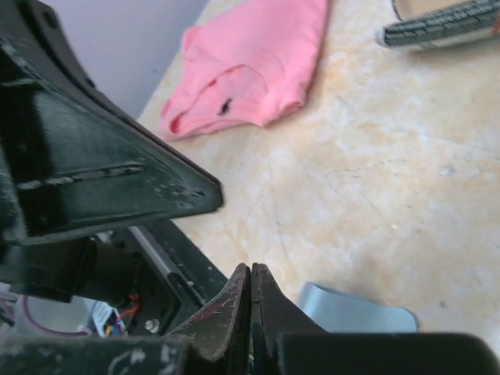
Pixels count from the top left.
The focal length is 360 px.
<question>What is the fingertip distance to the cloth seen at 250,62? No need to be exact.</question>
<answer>32 centimetres</answer>
